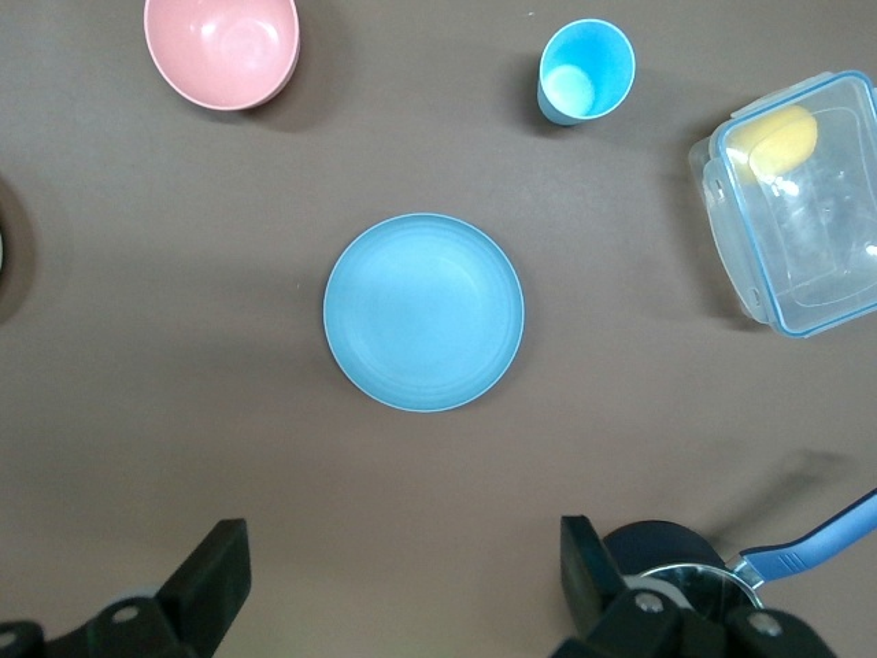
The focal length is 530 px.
Query: Would you say the end effector should go up or down, in its camera view, to point directly at the blue plate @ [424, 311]?
Result: Up
Query: Project the fingertip-to-blue plate vector onto the approach axis: how long is it in inches?
Result: 15.2 inches
